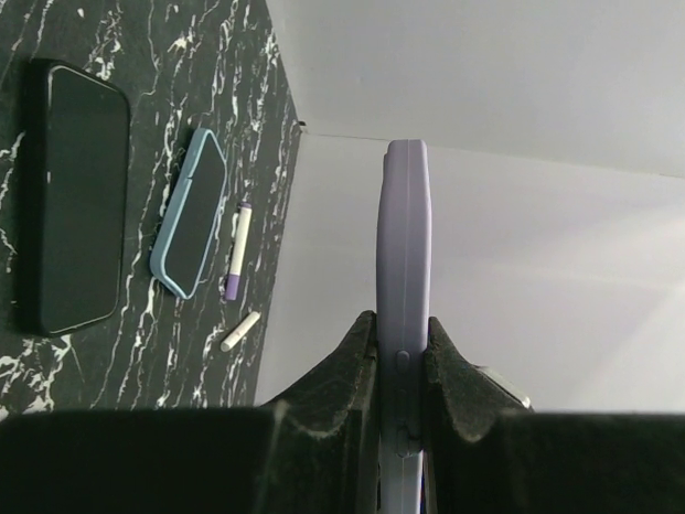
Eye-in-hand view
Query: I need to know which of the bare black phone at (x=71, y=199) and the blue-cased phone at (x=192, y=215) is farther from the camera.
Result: the blue-cased phone
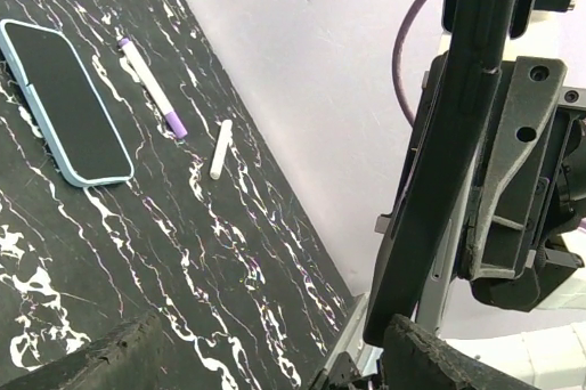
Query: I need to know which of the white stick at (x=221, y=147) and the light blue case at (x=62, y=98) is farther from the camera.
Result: the white stick
